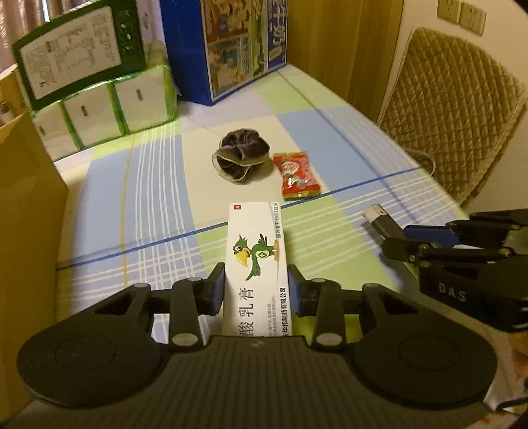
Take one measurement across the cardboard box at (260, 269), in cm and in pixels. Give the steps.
True size: about 3.8 cm
Opposite edges: (225, 269), (286, 269)
Size in the image = 286 - 225 = 61 px
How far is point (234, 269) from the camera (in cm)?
14.8
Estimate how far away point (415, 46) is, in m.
0.523
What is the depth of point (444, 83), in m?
0.497
